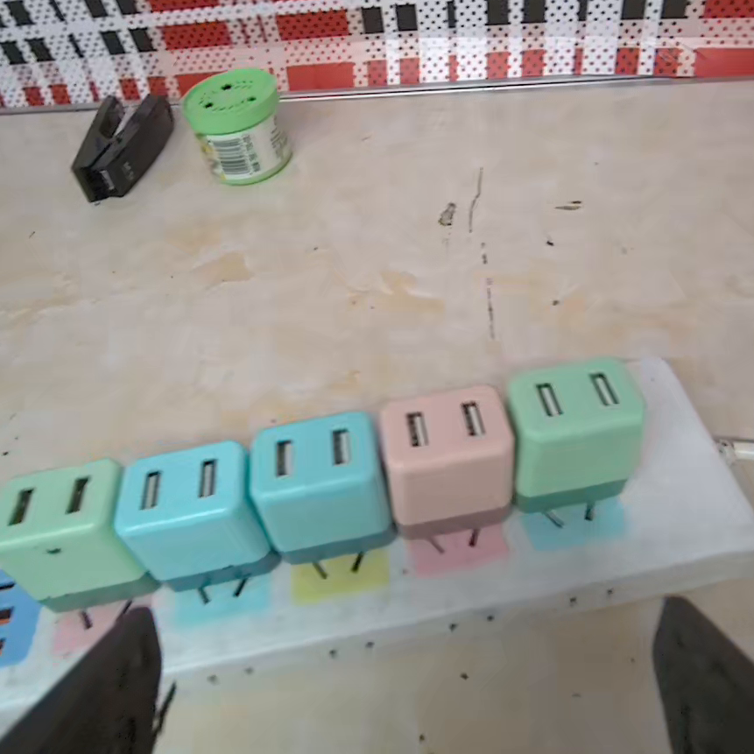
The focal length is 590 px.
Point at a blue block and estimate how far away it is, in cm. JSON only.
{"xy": [315, 470], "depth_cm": 18.0}
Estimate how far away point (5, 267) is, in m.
0.400
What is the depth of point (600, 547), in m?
0.199
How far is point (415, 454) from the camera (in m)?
0.179
